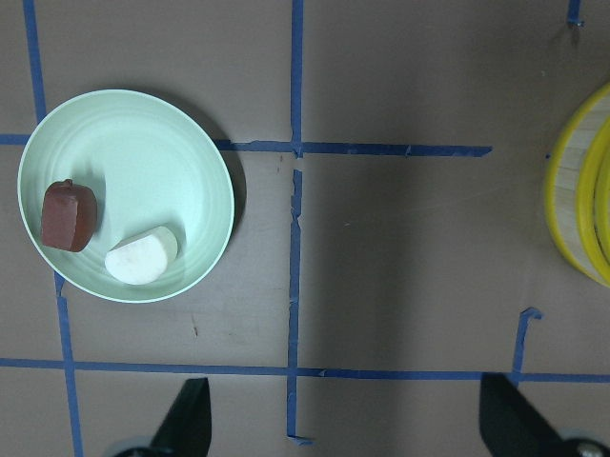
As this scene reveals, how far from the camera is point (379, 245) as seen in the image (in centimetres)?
44.3

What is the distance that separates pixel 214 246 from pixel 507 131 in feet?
0.97

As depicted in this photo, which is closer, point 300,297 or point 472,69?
point 472,69

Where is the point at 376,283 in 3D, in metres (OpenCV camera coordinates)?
(0.071, 0.054, 0.452)

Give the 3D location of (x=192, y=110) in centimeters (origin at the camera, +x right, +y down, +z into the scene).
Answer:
(-10.8, -11.2, 41.3)

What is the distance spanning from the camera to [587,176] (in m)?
0.36

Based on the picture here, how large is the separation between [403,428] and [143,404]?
290 millimetres

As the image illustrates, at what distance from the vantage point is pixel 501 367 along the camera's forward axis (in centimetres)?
47.3

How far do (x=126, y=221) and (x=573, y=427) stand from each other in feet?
1.74

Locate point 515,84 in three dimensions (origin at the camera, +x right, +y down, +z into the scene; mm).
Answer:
(190, -134, 405)

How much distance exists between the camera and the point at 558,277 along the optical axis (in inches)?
17.65

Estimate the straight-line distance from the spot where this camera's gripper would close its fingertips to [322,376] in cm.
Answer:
33.3

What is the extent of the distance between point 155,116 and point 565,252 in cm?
40.6

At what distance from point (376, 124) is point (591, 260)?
22.0cm

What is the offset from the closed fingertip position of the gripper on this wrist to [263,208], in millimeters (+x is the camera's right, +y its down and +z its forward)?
(-56, -79, 274)

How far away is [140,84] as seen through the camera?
407 mm

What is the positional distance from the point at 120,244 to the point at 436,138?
313 millimetres

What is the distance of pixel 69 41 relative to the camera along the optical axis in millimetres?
399

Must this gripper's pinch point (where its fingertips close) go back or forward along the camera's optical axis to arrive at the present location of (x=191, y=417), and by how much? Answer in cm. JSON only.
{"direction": "back", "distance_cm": 3.5}

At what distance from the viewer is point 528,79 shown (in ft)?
1.32

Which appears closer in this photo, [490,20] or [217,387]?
[490,20]

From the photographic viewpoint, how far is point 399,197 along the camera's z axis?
1.414ft

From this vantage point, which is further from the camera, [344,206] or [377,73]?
[344,206]

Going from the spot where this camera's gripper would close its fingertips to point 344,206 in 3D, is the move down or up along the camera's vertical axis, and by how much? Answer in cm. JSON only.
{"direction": "up", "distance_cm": 8.1}

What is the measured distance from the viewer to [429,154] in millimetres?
421
